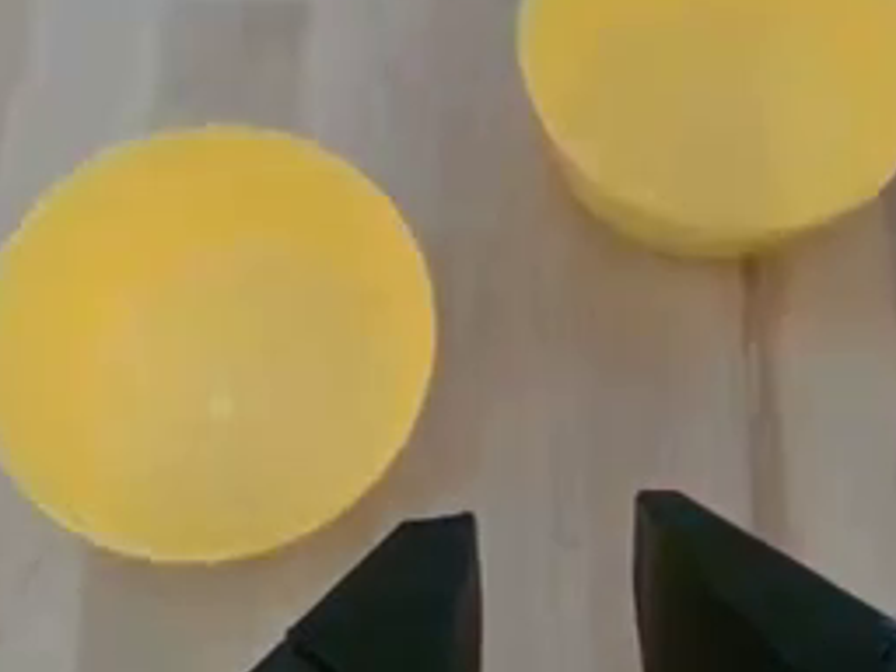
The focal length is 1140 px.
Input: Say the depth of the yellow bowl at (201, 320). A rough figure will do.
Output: The depth is 33 centimetres.
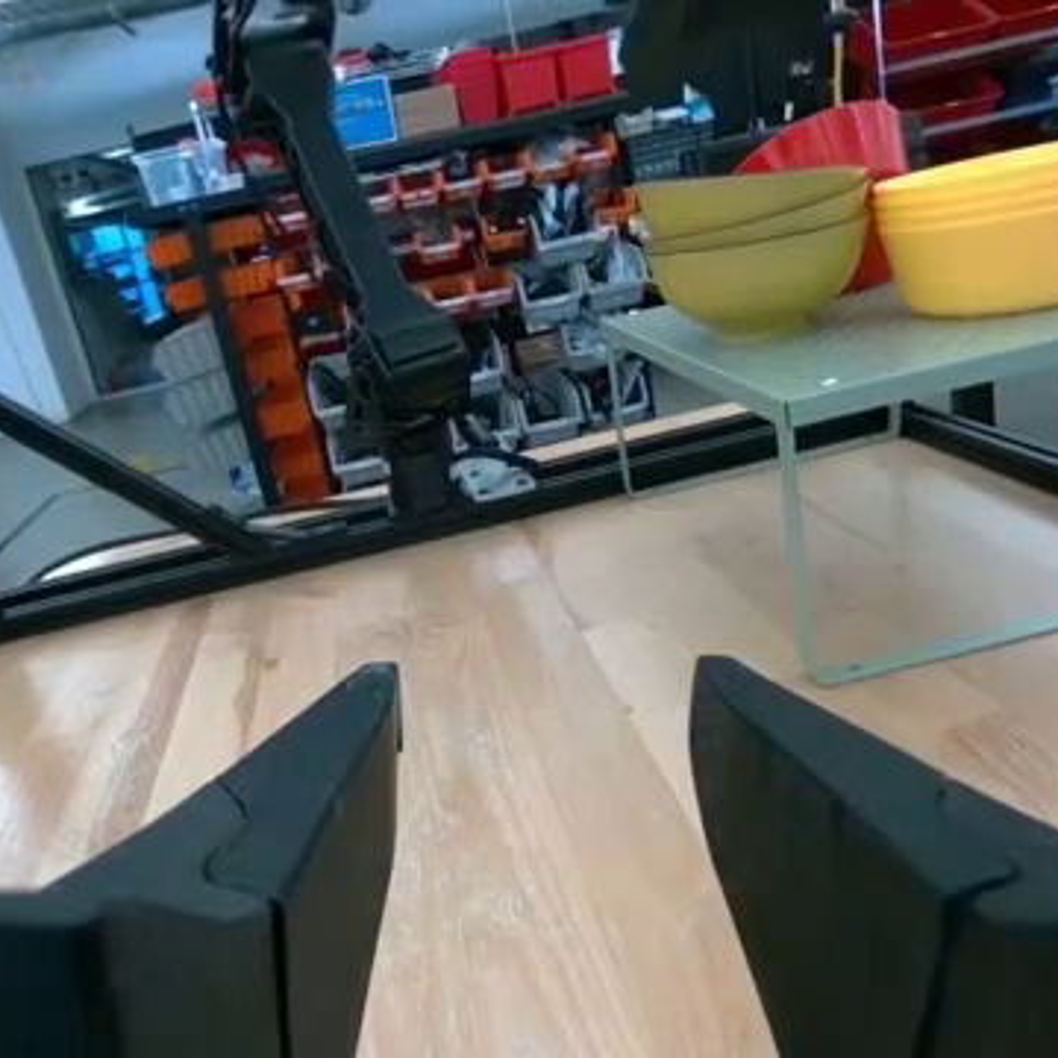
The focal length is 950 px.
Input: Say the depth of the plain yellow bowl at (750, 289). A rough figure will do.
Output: The depth is 48 centimetres.
